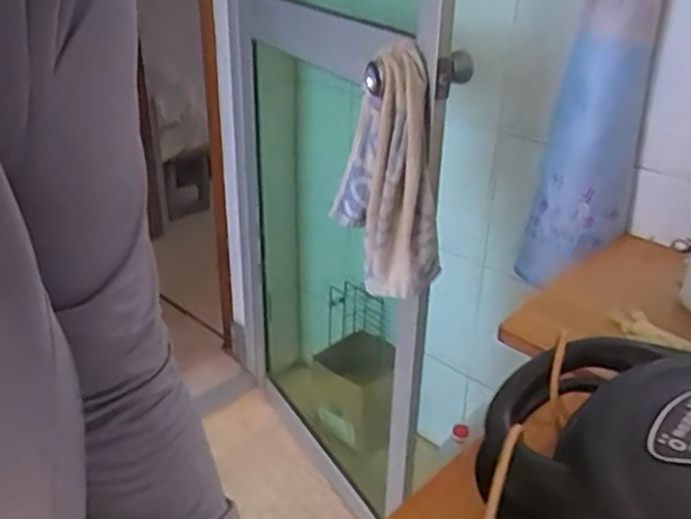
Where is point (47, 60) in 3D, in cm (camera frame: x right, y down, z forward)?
(-9.2, -6.1, 20.9)

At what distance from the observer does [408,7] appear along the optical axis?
109.0cm

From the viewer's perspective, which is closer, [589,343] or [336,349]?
[589,343]

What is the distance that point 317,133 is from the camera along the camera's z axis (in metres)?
1.547

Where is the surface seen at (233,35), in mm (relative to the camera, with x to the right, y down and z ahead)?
(-243, -484, 1471)

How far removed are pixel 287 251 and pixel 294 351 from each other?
0.273 metres

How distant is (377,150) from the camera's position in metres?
0.983

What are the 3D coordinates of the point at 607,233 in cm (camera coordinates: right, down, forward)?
(41.1, -4.0, 106.3)

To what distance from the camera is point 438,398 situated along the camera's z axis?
1.606 m

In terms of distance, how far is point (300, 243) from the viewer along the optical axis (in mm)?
1703

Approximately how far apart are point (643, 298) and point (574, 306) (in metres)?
0.264

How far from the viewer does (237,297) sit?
187.8 cm

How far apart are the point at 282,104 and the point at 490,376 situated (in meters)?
0.781

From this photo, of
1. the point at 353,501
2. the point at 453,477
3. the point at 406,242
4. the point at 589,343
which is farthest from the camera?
the point at 353,501

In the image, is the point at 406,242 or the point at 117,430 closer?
the point at 117,430

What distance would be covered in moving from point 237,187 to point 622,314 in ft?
3.390

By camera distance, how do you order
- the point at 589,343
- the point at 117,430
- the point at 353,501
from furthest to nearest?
the point at 353,501
the point at 589,343
the point at 117,430

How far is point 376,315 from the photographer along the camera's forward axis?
1508 millimetres

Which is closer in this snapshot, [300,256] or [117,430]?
[117,430]

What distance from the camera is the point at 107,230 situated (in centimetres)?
27.7

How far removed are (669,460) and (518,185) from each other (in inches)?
27.25

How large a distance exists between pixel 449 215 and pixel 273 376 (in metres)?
0.698

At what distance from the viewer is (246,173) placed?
5.282 feet
